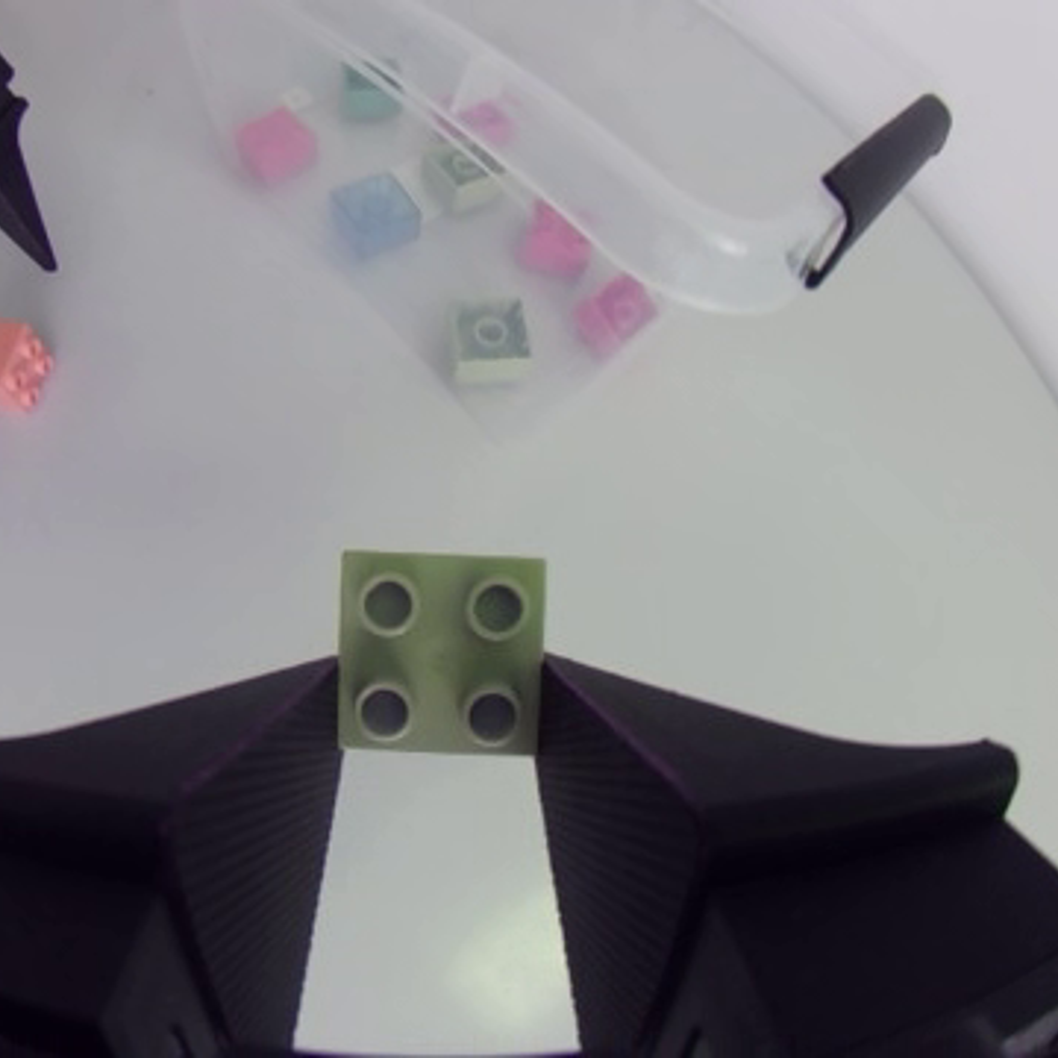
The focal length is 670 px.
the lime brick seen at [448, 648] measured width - 3.1 centimetres
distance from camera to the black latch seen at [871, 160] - 11.9 centimetres
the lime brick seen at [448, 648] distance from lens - 9.9 centimetres
